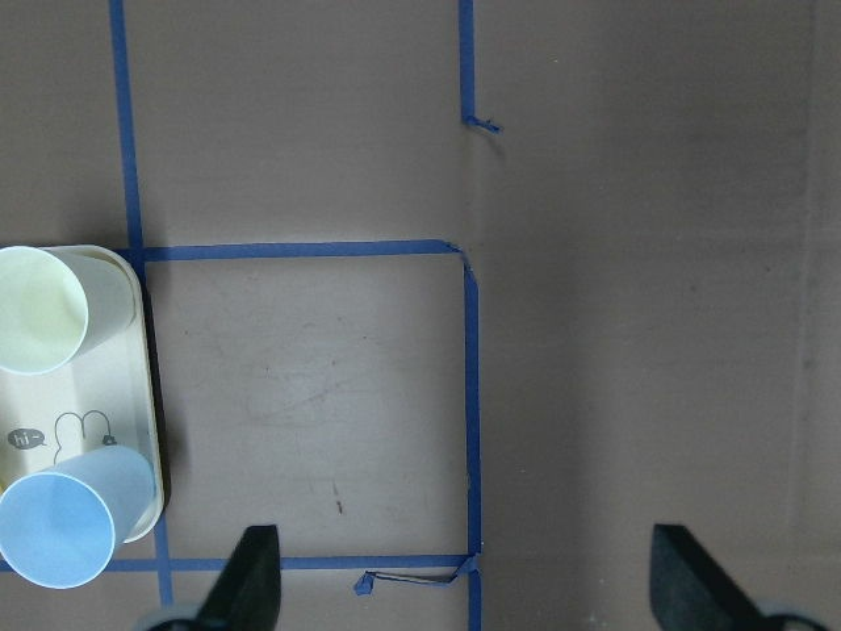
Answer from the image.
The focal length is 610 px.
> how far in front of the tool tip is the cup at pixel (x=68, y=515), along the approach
The approach depth from the fingertips to the cup at pixel (x=68, y=515) is about 25.8 centimeters.
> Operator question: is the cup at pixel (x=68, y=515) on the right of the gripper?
No
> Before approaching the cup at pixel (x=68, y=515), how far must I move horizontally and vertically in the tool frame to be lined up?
Aligning the claw with the cup at pixel (x=68, y=515) in the gripper frame takes 26.6 centimeters left and 11.3 centimeters down.
